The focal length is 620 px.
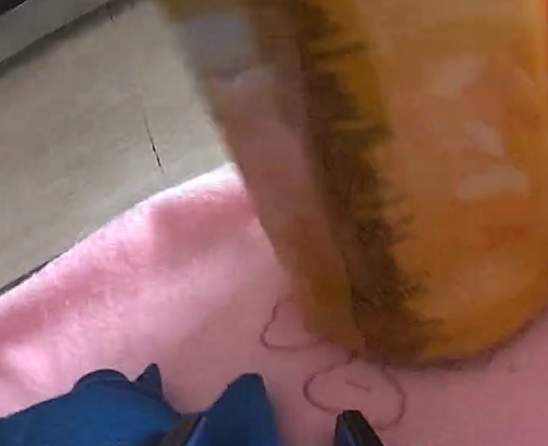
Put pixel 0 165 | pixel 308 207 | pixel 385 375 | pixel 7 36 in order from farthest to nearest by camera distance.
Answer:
pixel 7 36, pixel 0 165, pixel 385 375, pixel 308 207

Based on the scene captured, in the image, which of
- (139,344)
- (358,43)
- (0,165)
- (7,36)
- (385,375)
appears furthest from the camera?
(7,36)

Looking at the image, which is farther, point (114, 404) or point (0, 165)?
point (0, 165)

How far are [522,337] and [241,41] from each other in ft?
0.340

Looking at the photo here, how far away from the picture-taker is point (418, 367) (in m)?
0.155

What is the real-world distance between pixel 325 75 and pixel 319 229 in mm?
39

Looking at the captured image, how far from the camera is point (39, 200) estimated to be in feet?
3.650

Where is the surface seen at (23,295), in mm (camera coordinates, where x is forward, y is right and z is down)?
(227, -100, 27)

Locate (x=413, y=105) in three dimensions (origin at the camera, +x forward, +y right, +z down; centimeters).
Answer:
(11.1, 2.6, -2.2)

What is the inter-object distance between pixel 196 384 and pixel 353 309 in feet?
0.190

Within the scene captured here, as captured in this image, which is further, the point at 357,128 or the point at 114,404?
the point at 114,404

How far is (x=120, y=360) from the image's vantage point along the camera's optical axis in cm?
19.2

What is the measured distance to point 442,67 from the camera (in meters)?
0.108

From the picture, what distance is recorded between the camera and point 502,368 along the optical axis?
14.7 centimetres

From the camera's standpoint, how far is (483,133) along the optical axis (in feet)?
0.385

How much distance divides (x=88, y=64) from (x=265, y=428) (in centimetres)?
157.8

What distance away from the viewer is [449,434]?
139 mm

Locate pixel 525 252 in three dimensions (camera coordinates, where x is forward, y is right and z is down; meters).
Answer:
(0.137, 0.060, 0.006)

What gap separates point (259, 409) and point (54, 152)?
1.199 m

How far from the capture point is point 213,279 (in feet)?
0.668

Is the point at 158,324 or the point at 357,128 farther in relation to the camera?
the point at 158,324

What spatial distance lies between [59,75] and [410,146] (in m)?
1.646

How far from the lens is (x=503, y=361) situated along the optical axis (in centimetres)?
14.8
